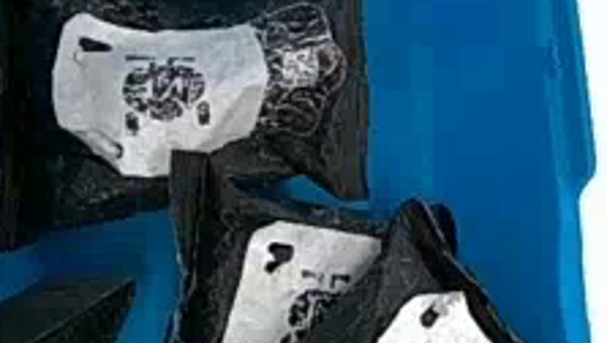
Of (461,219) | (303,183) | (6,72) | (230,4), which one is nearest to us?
(6,72)

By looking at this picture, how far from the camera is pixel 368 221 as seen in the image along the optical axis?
221 mm

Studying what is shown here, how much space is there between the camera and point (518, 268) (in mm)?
240

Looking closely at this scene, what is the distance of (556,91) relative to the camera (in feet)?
0.762

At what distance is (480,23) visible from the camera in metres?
0.256

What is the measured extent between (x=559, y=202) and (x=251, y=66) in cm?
13.1

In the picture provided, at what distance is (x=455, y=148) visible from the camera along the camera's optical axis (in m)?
0.266

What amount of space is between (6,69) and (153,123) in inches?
1.89

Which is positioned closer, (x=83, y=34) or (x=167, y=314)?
(x=83, y=34)

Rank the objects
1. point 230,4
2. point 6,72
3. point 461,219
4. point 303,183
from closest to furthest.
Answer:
1. point 6,72
2. point 230,4
3. point 303,183
4. point 461,219

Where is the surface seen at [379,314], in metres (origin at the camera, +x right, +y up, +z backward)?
(0.023, -0.043, -0.183)

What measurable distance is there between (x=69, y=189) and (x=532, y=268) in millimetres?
173

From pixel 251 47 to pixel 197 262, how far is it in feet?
0.235

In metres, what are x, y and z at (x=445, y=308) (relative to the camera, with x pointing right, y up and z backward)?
(0.045, -0.043, -0.187)

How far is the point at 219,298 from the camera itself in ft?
0.593

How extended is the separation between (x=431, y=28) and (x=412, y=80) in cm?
2.6

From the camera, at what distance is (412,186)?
0.274 meters

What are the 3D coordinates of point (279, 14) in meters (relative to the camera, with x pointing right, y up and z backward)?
(-0.009, 0.056, -0.207)

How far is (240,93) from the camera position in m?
0.192

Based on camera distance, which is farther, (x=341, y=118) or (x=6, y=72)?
(x=341, y=118)

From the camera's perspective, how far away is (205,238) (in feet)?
0.610

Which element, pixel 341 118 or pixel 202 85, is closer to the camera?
pixel 202 85

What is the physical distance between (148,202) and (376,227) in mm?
82
